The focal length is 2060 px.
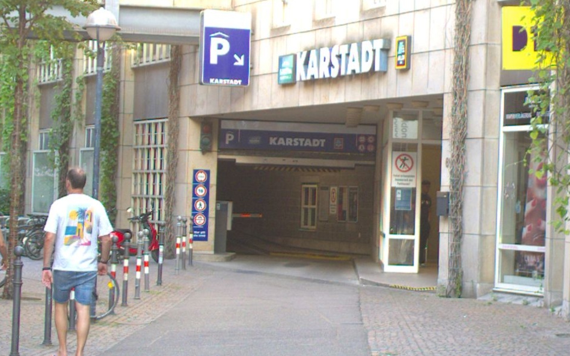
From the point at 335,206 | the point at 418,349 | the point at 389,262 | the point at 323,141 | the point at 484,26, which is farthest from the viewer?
the point at 335,206

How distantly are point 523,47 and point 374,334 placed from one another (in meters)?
5.42

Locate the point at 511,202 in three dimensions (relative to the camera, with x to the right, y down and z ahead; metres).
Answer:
(3.53, 0.38, 31.98)

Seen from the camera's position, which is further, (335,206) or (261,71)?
(335,206)

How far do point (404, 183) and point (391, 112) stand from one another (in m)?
1.78

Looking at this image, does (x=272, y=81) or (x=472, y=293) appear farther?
(x=272, y=81)

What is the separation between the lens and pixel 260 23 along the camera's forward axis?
4217 centimetres

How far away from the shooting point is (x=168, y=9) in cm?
4344

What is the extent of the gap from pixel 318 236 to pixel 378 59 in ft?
58.4

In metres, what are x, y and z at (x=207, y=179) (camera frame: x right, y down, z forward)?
(-1.74, 0.03, 46.50)

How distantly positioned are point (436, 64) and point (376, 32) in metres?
2.95

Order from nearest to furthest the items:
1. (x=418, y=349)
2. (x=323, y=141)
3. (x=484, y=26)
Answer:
(x=418, y=349) < (x=484, y=26) < (x=323, y=141)

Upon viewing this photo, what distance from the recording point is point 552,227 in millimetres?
31015

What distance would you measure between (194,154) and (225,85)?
244 cm

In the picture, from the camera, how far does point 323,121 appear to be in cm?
4671

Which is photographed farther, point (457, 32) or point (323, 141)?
point (323, 141)

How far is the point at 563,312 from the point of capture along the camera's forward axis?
27869mm

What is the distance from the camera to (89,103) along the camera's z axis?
56.8m

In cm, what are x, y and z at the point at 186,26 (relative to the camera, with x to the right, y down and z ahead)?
(-209, -318, 4355)

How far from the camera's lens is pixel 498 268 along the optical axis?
32.0 meters

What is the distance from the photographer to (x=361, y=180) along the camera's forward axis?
5117 cm

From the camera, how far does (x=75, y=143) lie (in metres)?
56.9

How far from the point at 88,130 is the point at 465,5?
972 inches
